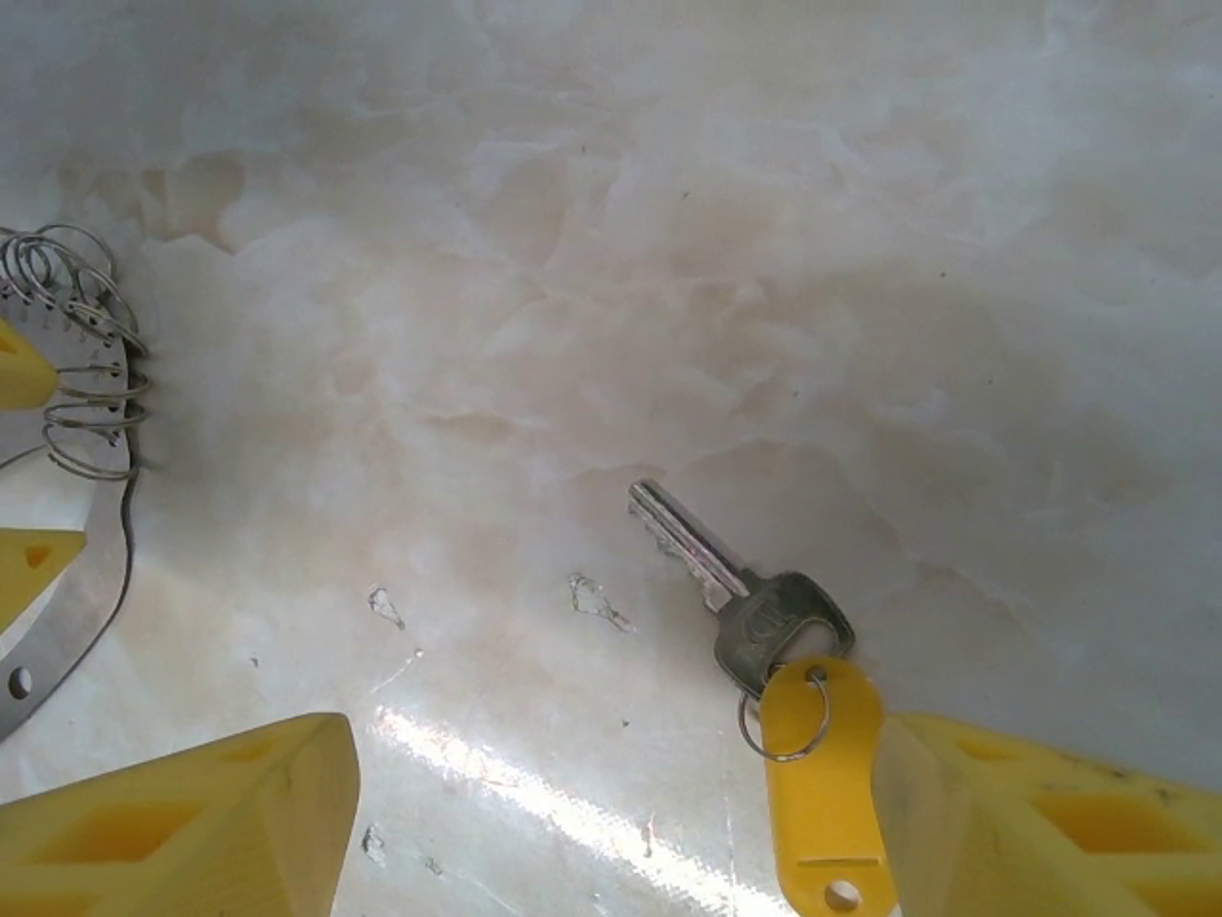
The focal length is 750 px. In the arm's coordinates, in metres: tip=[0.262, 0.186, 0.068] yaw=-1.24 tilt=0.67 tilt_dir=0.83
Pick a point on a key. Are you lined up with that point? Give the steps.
Key: pixel (736, 583)
Spot straight below the gripper: (720, 680)
Offset right in the image ~ 0.003 m
Offset up in the image ~ 0.019 m
Image right, in the arm's axes = (cos(yaw), sin(yaw)) = (cos(-1.24), sin(-1.24)) = (0.325, -0.946)
Image up, in the arm's axes = (-sin(yaw), cos(yaw)) = (0.946, 0.325)
Move = offset right * image right + offset up * image up = 0.003 * (0.325, -0.946) + 0.019 * (0.946, 0.325) = (0.019, 0.003) m
New position = tip + move = (0.262, 0.186) + (0.019, 0.003) = (0.281, 0.189) m
Length of the move = sqrt(0.019**2 + 0.003**2) = 0.019 m
Lined up (within 0.02 m)? 0.019 < 0.02, so yes
